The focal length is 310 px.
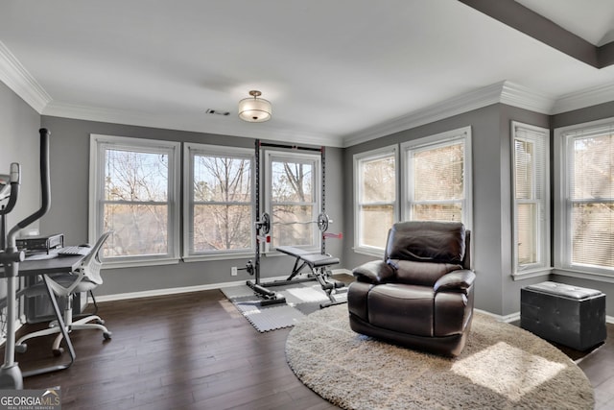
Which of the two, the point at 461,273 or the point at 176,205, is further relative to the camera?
the point at 176,205

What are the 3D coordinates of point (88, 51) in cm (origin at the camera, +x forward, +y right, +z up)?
(255, -177, 125)

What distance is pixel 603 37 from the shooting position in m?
2.61

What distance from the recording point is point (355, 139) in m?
5.45

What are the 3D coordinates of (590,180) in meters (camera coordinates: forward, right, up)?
(3.42, 3.08, 0.26)

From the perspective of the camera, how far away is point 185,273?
14.7 ft

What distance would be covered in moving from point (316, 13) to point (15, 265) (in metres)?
2.36

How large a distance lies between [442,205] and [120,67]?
3825 mm

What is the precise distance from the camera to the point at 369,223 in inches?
209

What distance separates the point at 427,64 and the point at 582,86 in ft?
6.10

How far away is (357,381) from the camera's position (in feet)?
6.89

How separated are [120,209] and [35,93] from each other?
1.54 meters

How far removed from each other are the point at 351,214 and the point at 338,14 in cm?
384

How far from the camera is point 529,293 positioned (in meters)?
3.00

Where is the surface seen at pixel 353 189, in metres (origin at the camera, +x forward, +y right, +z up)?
(5.57, 0.82, 0.27)

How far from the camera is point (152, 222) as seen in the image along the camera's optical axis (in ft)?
14.1

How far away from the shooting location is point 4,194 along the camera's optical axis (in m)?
1.89

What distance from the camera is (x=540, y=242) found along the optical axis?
3.69 m

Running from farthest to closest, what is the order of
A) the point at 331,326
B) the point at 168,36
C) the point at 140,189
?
the point at 140,189
the point at 331,326
the point at 168,36

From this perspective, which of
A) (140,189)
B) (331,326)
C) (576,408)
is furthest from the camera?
(140,189)

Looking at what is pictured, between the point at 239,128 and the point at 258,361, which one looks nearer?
the point at 258,361

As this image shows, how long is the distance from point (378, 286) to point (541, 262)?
233cm

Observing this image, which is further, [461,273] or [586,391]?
[461,273]
